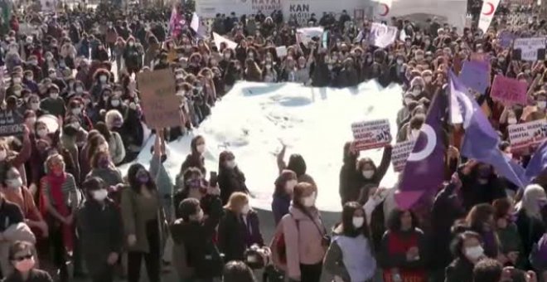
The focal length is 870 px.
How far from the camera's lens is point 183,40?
74.4 feet

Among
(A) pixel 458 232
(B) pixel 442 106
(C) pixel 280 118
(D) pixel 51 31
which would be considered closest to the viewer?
(A) pixel 458 232

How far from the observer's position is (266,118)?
14.8 m

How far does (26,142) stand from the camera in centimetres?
909

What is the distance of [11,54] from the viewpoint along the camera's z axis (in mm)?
19109

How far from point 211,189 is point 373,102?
9637mm

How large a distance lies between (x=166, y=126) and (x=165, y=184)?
81cm

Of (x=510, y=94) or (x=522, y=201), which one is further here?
(x=510, y=94)

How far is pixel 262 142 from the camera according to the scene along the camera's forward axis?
42.7ft

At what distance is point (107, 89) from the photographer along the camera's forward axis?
12.9 m

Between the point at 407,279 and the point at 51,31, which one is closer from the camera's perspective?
the point at 407,279

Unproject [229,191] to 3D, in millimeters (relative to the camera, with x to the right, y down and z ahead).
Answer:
(-428, 493, 8555)

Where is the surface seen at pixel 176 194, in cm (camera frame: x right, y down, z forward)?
(-90, 50, 807)

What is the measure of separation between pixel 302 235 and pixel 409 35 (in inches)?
788

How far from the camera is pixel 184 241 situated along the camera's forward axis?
6871 mm

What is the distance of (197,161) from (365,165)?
1770mm

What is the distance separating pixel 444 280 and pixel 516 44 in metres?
10.5

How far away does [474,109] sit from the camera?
8.06 meters

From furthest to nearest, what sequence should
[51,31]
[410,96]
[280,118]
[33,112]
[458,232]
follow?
1. [51,31]
2. [280,118]
3. [410,96]
4. [33,112]
5. [458,232]

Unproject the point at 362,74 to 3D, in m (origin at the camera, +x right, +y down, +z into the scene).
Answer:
(2.08, -1.56, 20.30)

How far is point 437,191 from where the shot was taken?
7477 mm

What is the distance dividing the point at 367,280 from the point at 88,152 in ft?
11.6

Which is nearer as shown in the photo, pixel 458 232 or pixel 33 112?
pixel 458 232
